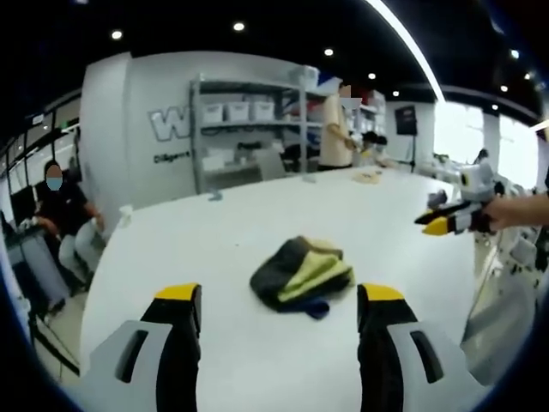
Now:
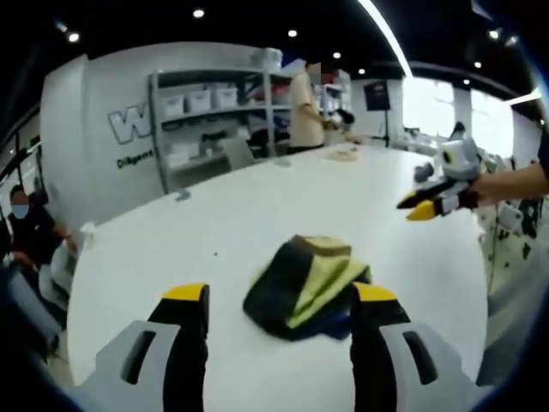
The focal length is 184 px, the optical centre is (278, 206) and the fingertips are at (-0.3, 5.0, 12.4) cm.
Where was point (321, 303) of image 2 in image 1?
[308, 287]
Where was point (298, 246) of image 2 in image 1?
[297, 243]
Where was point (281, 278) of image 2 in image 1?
[280, 263]
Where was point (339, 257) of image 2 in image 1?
[328, 255]
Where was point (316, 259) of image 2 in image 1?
[310, 254]
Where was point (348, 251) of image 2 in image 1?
[339, 254]
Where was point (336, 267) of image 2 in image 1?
[324, 262]
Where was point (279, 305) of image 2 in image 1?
[275, 283]
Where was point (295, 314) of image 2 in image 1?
[286, 291]
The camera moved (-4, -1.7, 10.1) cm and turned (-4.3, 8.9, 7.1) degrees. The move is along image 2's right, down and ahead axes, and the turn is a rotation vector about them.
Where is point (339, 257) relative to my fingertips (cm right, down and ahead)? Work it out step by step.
Match in image 1: (328, 255)
Lens distortion: small
With the camera's turn undone = (328, 255) rotated by (4.3, -8.9, -7.1) degrees = (302, 235)
Disparity in x = 302 - 339 = -37 px
Pixels from centre = 302 - 278 = 24 px
Depth = (focal length * move right - pixels from centre * move ahead) / disparity = (184 * (-4) - 24 * 10.1) / (-37) = (-736 - 242.4) / (-37) = -978.4 / (-37) = 26.4 cm
Right of the camera: about 9.4 cm
Down from the camera: about 7.7 cm
Offset = (right, down, depth) - fingertips = (9.4, 7.7, 26.4) - (-0.3, 5.0, 12.4) = (9.7, 2.7, 14.0) cm
If I closed now, would that point be between the fingertips? no
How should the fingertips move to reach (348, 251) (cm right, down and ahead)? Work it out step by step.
Match in image 1: (339, 254)
Lens distortion: small
With the camera's turn undone = (339, 254) rotated by (4.3, -8.9, -7.1) degrees = (312, 232)
Disparity in x = 312 - 348 = -36 px
Pixels from centre = 312 - 278 = 34 px
Depth = (focal length * move right - pixels from centre * move ahead) / disparity = (184 * (-4) - 34 * 10.1) / (-36) = (-736 - 343.4) / (-36) = -1079.4 / (-36) = 30.0 cm
Right of the camera: about 12.4 cm
Down from the camera: about 7.9 cm
Offset = (right, down, depth) - fingertips = (12.4, 7.9, 30.0) - (-0.3, 5.0, 12.4) = (12.7, 2.9, 17.6) cm
If I closed now, would that point be between the fingertips? no
